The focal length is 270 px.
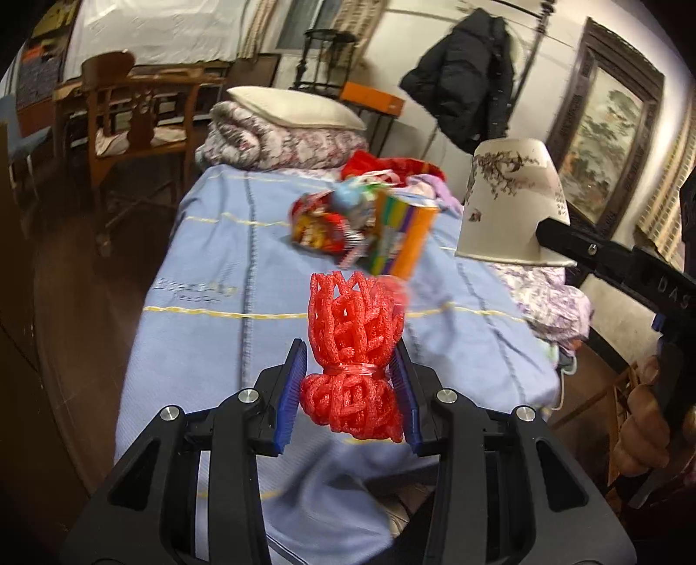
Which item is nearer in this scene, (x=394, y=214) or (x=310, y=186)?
(x=394, y=214)

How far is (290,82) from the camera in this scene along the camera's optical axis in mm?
1904

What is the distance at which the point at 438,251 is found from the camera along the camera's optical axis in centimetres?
42.4

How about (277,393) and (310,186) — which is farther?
(310,186)

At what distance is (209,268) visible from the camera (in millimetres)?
255

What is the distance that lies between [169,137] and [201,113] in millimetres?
2376

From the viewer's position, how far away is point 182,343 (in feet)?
0.605

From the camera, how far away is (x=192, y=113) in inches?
28.06

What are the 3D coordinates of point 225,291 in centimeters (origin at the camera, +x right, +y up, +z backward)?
(-12.0, -1.3, -24.0)

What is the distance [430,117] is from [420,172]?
64.4 cm

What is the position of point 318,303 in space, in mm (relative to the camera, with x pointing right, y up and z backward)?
(-12, -10, -106)

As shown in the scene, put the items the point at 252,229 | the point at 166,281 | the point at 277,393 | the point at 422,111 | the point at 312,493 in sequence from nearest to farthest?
the point at 277,393 → the point at 312,493 → the point at 166,281 → the point at 252,229 → the point at 422,111

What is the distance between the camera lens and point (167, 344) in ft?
0.584

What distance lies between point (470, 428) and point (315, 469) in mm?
134

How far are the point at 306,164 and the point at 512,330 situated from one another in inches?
39.79

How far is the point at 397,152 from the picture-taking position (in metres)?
1.672

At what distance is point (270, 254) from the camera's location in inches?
11.88

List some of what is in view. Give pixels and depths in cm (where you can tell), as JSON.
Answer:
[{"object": "red foam net", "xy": [353, 365]}, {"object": "blue bedspread", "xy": [209, 339], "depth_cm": 19.7}, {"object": "orange carton", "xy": [403, 241], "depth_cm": 28.9}]
